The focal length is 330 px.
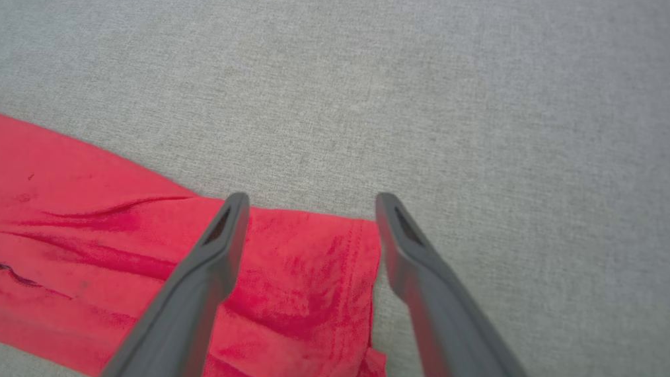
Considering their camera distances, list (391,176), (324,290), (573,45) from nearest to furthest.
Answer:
(324,290)
(391,176)
(573,45)

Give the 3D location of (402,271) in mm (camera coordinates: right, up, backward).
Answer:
(18, -22, -87)

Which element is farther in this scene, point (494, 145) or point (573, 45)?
point (573, 45)

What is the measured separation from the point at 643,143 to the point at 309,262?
210 millimetres

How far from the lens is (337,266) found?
17.5 cm

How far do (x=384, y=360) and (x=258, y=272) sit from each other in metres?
0.078

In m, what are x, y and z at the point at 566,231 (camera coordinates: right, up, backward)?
(0.125, -0.023, -0.184)

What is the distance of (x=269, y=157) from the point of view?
207 mm

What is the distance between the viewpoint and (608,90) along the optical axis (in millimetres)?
214

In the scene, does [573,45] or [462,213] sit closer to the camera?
[462,213]

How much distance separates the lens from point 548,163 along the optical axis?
0.197 metres

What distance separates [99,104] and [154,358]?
251mm

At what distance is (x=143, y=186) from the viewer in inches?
7.83

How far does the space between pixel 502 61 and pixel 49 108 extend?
34.6 cm

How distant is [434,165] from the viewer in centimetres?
20.0

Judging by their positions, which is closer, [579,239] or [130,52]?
[579,239]

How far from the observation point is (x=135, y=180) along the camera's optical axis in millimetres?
201

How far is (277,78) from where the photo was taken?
0.231 m

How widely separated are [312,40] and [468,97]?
0.393 feet

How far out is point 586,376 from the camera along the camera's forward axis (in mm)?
161

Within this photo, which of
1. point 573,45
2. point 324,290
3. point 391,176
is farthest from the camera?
point 573,45

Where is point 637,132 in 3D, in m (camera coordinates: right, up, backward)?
(0.182, 0.034, -0.203)

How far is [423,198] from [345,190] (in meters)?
0.045
